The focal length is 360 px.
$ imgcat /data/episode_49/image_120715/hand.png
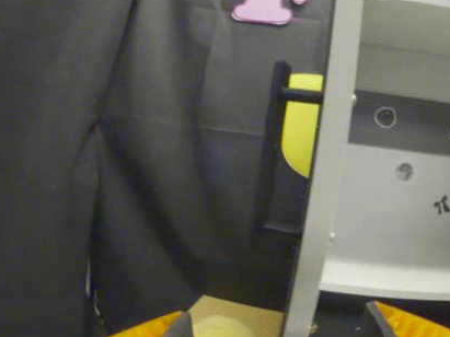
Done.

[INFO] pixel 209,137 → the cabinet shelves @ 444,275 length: 73.9cm
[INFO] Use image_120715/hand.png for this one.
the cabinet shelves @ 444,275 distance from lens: 47.4cm
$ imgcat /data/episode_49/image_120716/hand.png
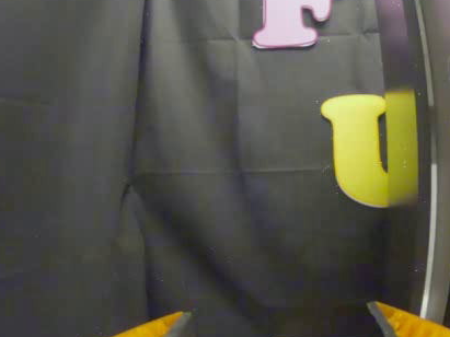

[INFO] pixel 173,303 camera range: 96.4cm
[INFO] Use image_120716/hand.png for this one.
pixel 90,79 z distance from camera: 81.6cm
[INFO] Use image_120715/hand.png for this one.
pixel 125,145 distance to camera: 104.8cm
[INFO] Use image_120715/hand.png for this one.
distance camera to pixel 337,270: 51.4cm
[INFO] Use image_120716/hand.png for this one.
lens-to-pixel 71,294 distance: 71.6cm
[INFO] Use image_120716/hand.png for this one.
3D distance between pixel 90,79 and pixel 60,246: 46.3cm
